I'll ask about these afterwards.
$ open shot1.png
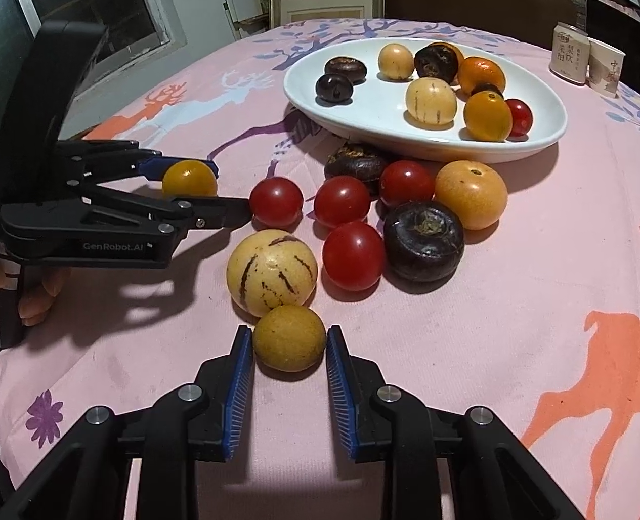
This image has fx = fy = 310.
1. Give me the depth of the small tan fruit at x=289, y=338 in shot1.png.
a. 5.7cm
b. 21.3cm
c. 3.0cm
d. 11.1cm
d
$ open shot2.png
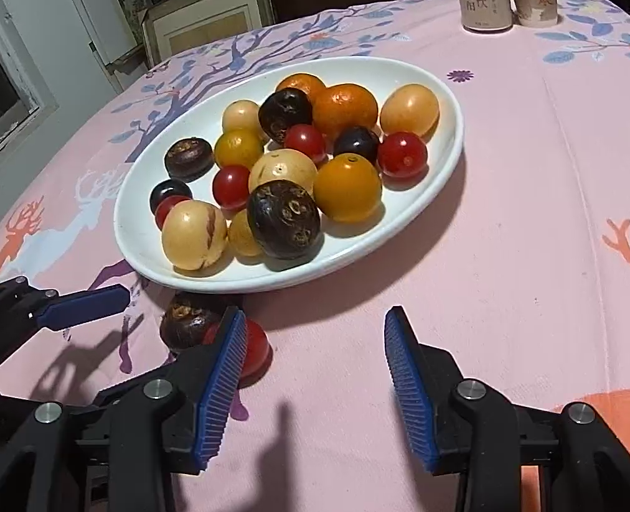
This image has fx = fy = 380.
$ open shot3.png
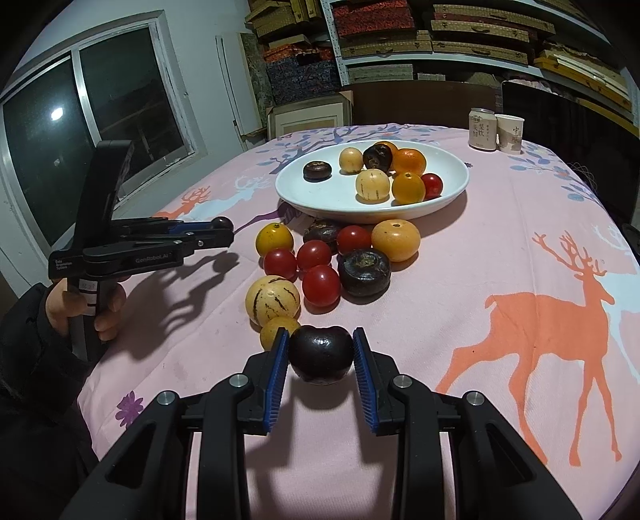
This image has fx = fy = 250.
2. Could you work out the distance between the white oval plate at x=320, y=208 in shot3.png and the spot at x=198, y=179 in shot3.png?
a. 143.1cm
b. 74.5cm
a
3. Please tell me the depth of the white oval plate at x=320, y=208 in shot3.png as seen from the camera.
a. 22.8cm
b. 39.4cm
a
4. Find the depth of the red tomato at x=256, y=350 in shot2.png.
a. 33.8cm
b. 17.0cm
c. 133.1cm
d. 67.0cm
b
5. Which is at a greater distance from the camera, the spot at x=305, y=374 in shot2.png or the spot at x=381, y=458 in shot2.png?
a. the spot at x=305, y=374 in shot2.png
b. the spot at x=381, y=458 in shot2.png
a
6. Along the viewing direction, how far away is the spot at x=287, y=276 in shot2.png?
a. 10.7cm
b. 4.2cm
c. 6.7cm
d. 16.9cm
d
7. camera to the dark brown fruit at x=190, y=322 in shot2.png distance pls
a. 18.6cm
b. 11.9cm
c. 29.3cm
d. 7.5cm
a
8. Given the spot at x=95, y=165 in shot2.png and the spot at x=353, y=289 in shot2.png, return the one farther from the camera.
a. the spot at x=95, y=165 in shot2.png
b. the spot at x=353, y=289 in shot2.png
a
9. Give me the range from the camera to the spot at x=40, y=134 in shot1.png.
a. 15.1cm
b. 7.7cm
b
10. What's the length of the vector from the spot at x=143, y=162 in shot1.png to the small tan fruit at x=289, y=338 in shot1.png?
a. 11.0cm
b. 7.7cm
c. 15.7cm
c
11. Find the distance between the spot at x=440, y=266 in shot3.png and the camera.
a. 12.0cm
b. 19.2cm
b
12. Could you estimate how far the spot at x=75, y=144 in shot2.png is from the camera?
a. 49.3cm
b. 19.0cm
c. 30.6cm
a
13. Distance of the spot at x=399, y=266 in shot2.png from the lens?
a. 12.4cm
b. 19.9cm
b
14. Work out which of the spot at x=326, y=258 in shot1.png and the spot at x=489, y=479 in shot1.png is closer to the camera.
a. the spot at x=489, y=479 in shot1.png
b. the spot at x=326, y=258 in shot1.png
a
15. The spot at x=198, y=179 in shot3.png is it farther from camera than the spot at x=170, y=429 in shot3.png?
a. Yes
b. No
a
